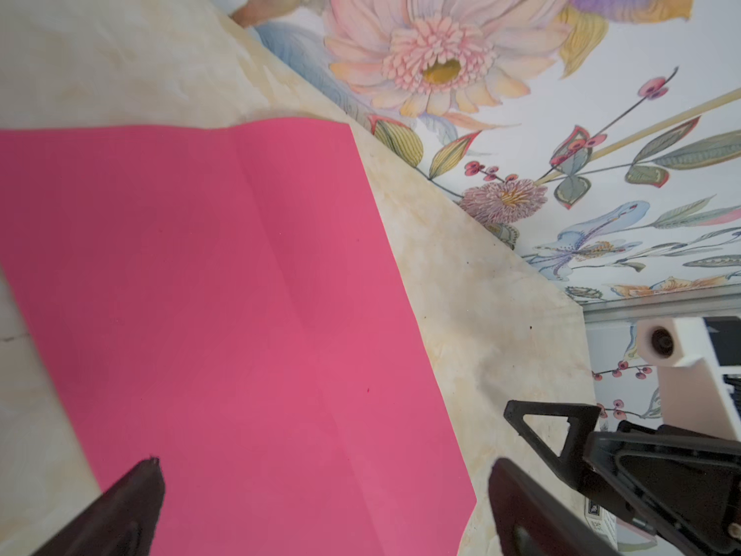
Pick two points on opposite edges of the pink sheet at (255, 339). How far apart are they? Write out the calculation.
Actual span ≈ 20.2 cm
Endpoints: (63, 405), (403, 289)
Span in pixels = √((403 - 63)² + (405 - 289)²) = 359 px
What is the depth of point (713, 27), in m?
0.179
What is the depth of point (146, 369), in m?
0.131
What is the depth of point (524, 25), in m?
0.185
